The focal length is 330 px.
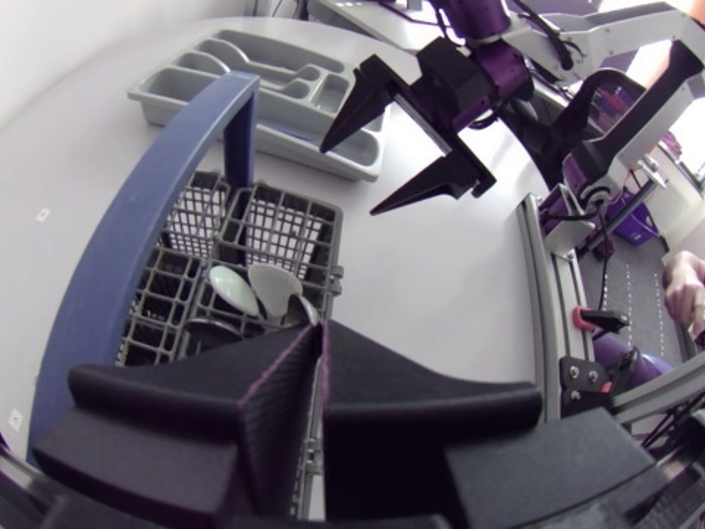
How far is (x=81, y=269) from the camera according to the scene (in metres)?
0.06

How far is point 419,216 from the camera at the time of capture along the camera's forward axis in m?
0.42

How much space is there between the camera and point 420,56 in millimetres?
202

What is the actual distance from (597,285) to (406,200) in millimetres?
2000

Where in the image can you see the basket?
(250, 228)

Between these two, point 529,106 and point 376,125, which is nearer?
point 376,125

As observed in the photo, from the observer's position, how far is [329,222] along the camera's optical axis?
219mm

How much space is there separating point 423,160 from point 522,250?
0.20m

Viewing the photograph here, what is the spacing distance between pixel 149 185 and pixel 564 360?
395 mm

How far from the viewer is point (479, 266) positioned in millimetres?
406

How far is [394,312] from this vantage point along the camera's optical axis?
336 millimetres

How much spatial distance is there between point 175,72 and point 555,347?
0.62 metres

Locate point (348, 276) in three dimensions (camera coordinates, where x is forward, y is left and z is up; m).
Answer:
(0.343, 0.004, -0.013)

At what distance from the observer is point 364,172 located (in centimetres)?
38.5

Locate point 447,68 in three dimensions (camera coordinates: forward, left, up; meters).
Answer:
(0.196, -0.068, 0.135)

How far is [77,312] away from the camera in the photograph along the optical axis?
57mm

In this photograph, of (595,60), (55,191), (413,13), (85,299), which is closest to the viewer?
(85,299)

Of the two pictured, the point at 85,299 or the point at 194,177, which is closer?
the point at 85,299
